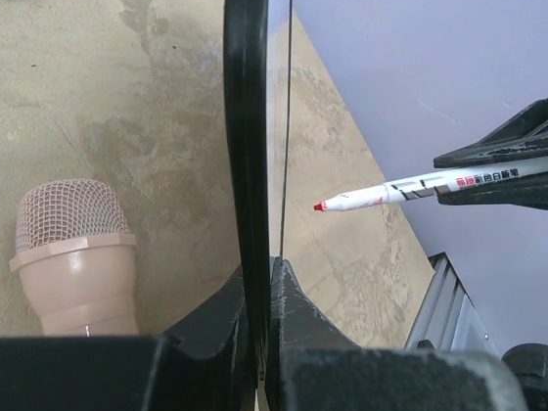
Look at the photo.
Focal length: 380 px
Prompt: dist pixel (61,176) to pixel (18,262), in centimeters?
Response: Around 6.7 cm.

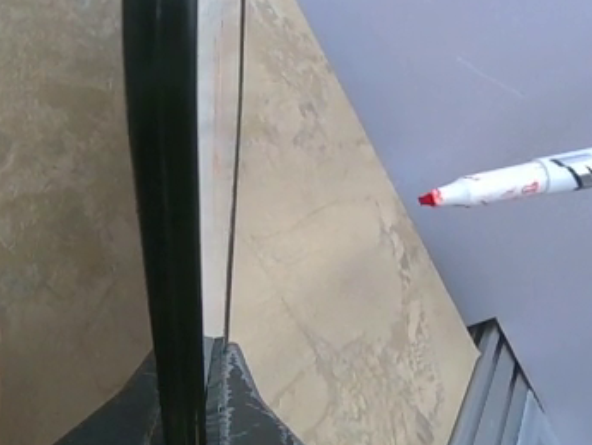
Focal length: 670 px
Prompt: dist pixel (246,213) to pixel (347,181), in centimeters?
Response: Around 14.1 cm.

